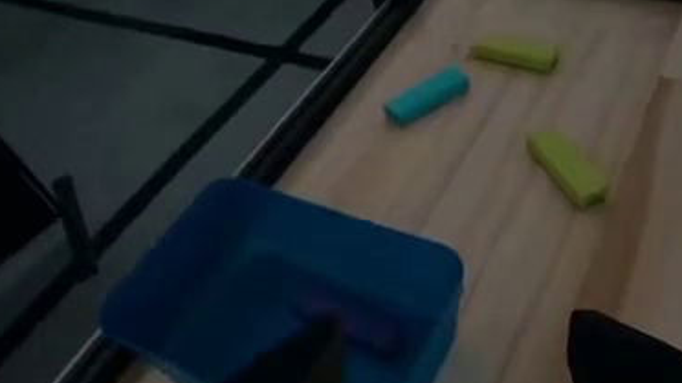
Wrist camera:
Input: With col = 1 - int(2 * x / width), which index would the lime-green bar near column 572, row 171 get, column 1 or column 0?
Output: column 0
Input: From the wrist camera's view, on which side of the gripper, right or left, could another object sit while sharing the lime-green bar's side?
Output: right
